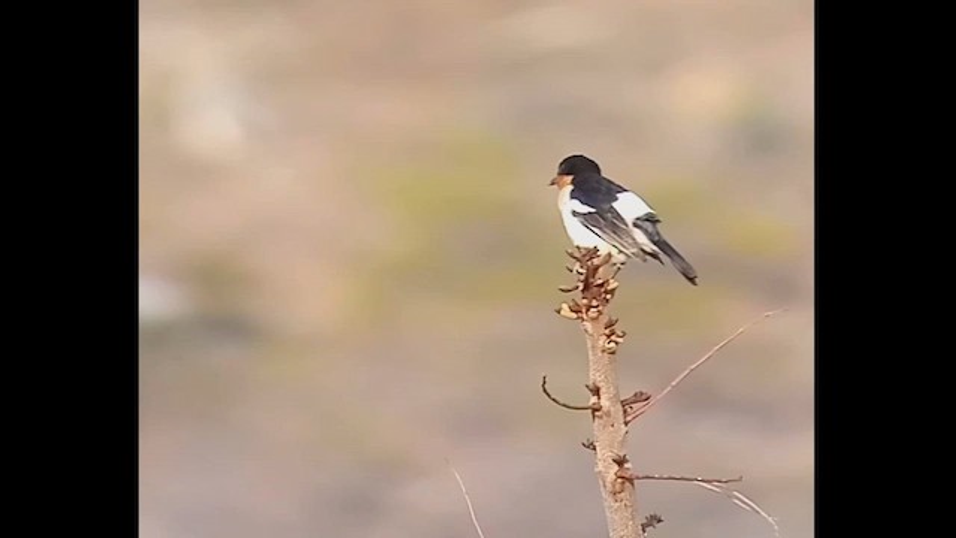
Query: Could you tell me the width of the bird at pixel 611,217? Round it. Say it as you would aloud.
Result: Six centimetres.
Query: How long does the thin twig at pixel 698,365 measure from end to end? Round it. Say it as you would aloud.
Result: Fifteen centimetres.
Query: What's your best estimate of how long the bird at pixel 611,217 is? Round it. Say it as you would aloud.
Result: Fifteen centimetres.
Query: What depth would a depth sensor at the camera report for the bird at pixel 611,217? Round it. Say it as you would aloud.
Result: One hundred forty-two centimetres.
